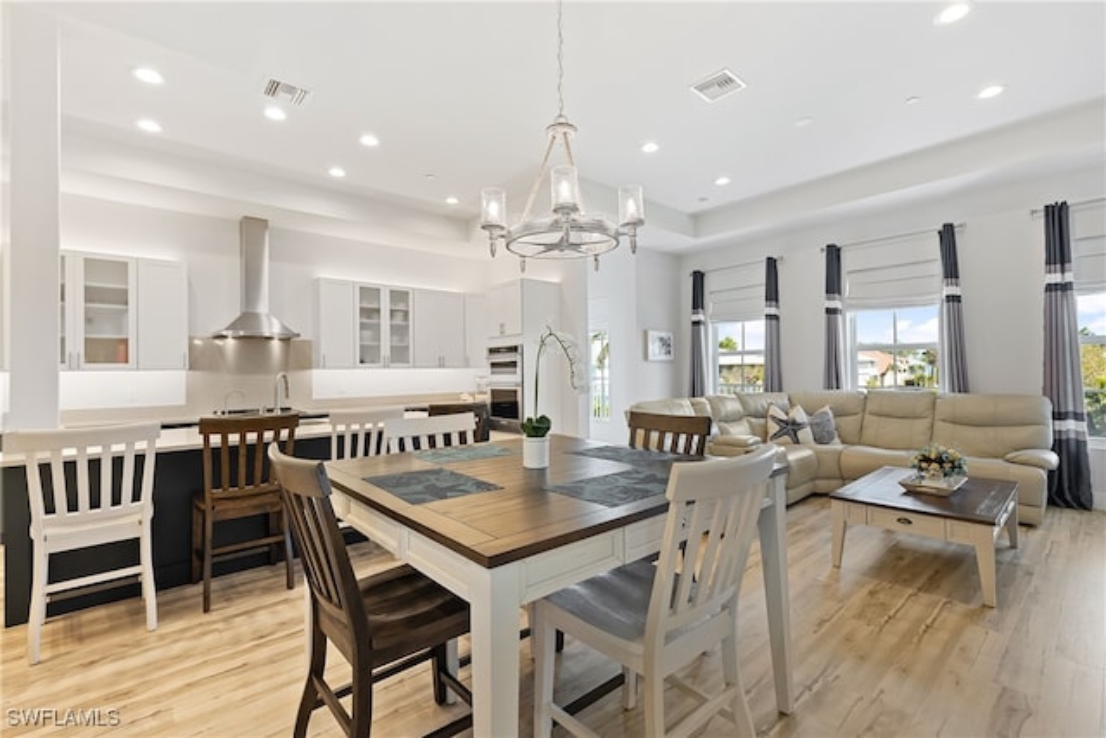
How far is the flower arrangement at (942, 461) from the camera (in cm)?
326.4
